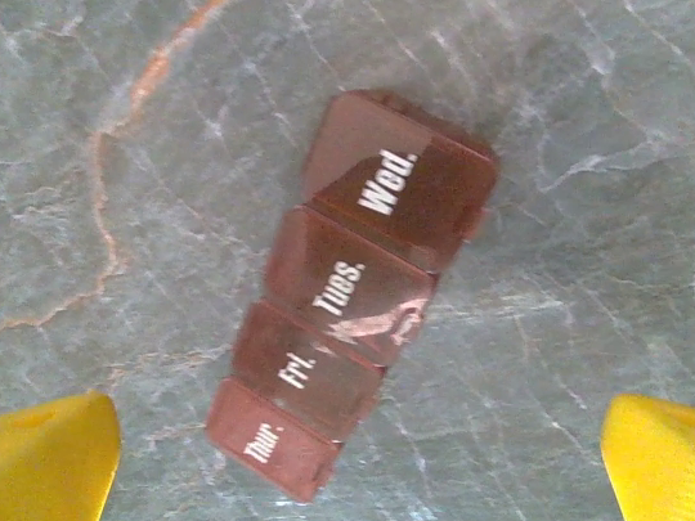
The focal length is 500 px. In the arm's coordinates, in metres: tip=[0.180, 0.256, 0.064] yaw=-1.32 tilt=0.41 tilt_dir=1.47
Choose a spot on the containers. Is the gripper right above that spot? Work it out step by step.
Containers: pixel (352, 292)
Spot straight below the gripper: (408, 340)
Error right in the picture ~ -0.014 m
Error up in the picture ~ 0.011 m
Picture right, in the arm's axes = (cos(yaw), sin(yaw)) = (cos(-1.32), sin(-1.32)) = (0.248, -0.969)
Picture up, in the arm's axes = (-sin(yaw), cos(yaw)) = (0.969, 0.248)
Move = error right * picture right + error up * picture up = -0.014 * (0.248, -0.969) + 0.011 * (0.969, 0.248) = (0.007, 0.016) m
Target = tip + move = (0.180, 0.256) + (0.007, 0.016) = (0.187, 0.272) m
Length of the move = sqrt(0.007**2 + 0.016**2) = 0.017 m
Lined up (within 0.02 m)? 0.017 < 0.02, so yes
